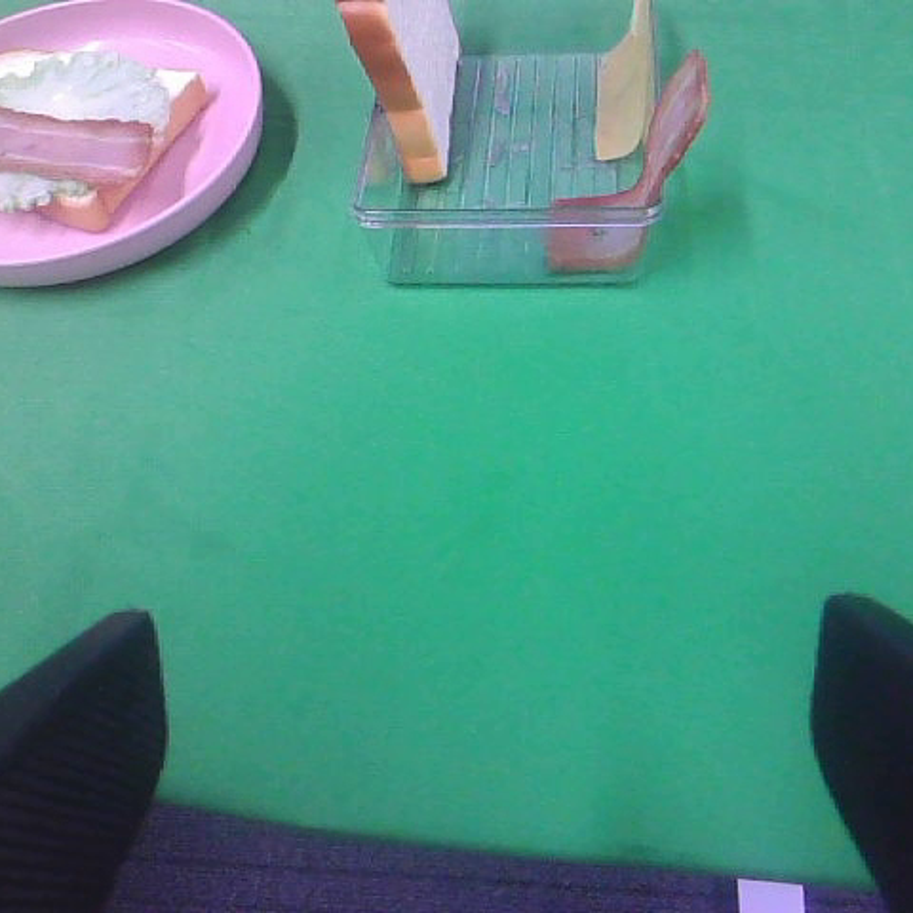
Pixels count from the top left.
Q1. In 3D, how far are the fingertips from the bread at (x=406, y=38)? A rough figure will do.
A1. 36 cm

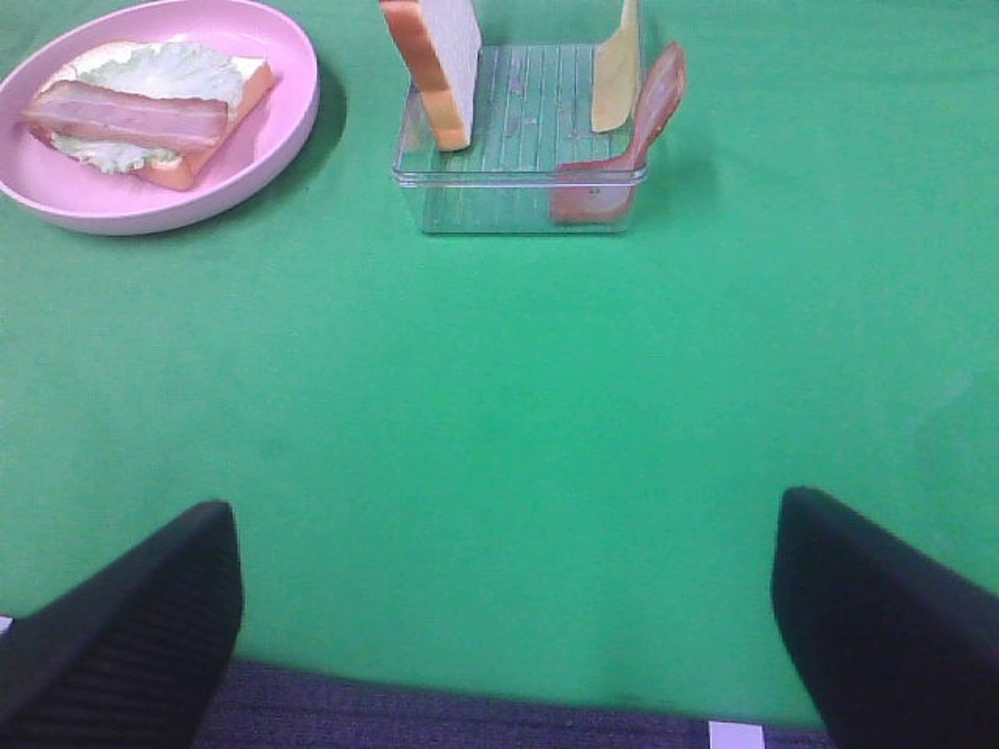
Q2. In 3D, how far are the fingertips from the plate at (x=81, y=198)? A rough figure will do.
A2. 44 cm

